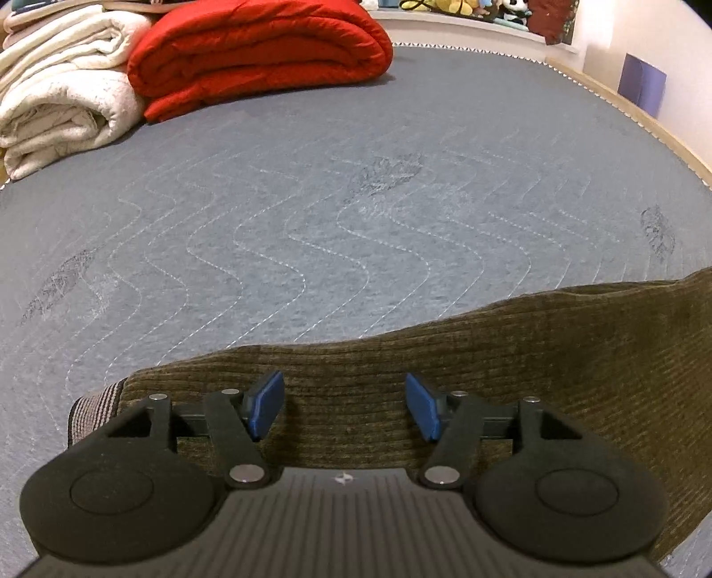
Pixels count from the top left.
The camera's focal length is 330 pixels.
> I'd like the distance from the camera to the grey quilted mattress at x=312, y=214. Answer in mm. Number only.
343
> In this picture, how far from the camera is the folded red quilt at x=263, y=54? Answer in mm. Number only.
539
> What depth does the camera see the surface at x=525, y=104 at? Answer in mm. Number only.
582
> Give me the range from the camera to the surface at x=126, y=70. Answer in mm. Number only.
506
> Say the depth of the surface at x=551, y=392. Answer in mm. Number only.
160
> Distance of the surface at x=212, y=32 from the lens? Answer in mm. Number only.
462
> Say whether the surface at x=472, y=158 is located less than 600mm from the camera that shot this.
yes
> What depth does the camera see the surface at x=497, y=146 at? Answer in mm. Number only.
440
